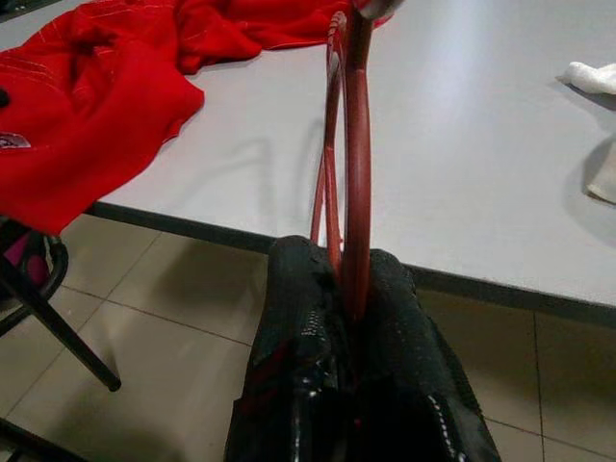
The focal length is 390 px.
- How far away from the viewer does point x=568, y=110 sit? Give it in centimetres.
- Its depth is about 26.6 centimetres.
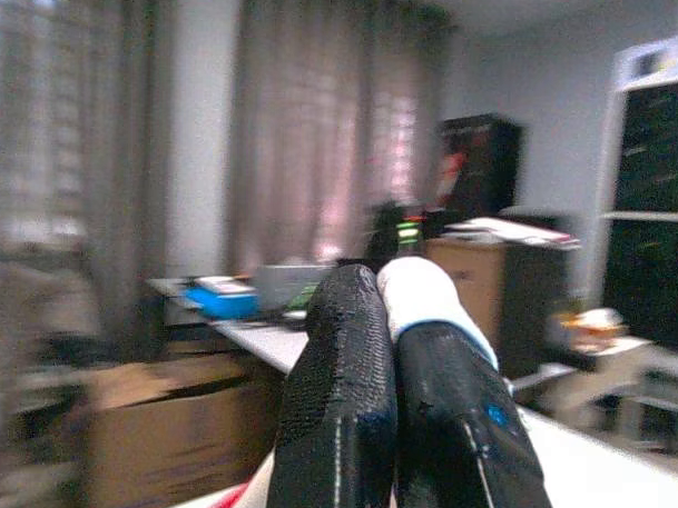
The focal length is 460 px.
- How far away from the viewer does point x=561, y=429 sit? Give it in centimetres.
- Its depth is about 87.0 centimetres.
